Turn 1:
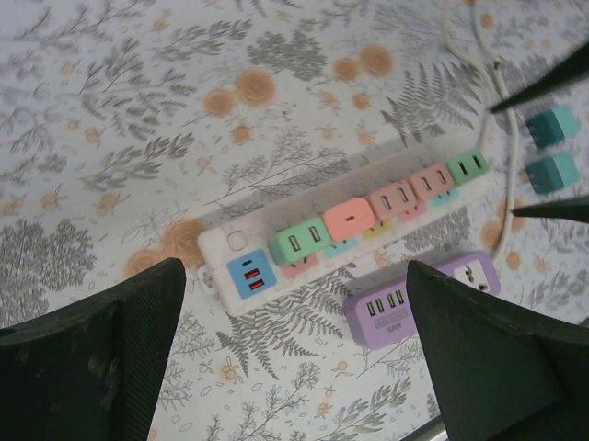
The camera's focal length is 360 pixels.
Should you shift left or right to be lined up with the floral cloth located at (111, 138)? left
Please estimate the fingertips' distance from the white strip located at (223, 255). 16.8 centimeters
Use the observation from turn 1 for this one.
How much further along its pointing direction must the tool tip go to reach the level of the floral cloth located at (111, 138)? 18.7 centimeters
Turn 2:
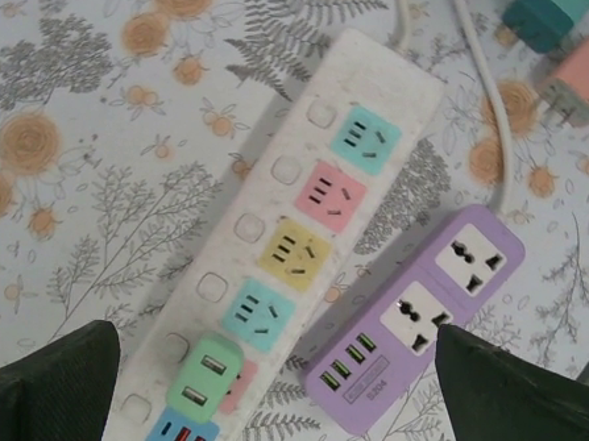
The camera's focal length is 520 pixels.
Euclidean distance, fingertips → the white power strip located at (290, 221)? 16.9 centimeters
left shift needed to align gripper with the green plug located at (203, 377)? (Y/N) Y
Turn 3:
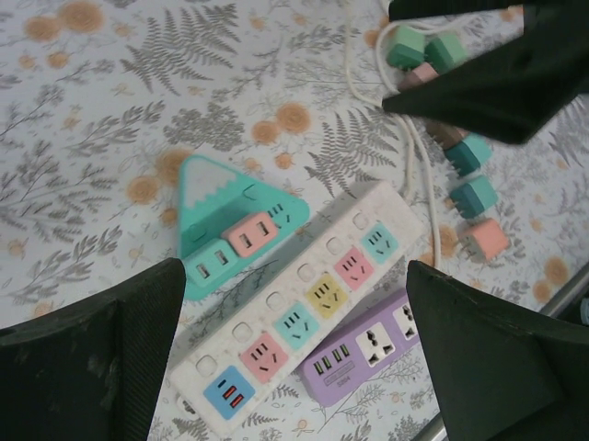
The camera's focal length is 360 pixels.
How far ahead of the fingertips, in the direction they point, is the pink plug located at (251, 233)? 10.4 centimeters
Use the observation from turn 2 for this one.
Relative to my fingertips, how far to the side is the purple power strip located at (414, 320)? 8.4 centimeters right
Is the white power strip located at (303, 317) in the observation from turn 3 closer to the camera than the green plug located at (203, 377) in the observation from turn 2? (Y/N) N
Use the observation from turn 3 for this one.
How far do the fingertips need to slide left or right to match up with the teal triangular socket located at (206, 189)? 8.2 centimeters left
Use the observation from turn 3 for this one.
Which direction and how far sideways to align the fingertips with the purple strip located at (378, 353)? 8.5 centimeters right
